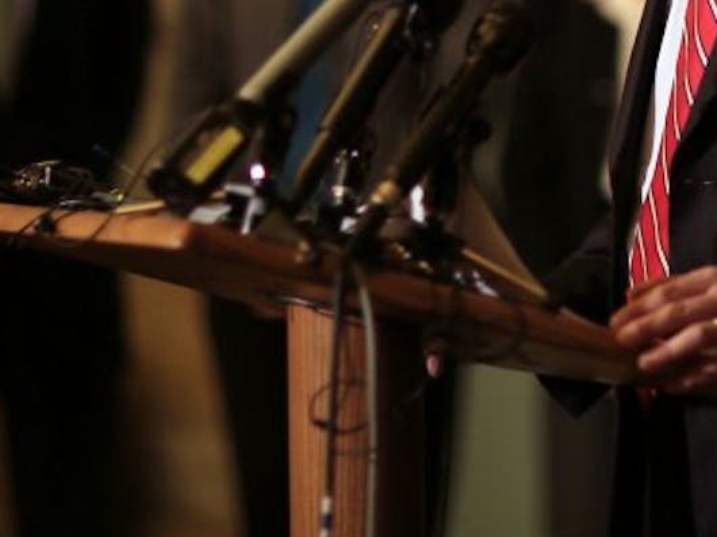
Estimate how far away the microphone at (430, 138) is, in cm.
391.2
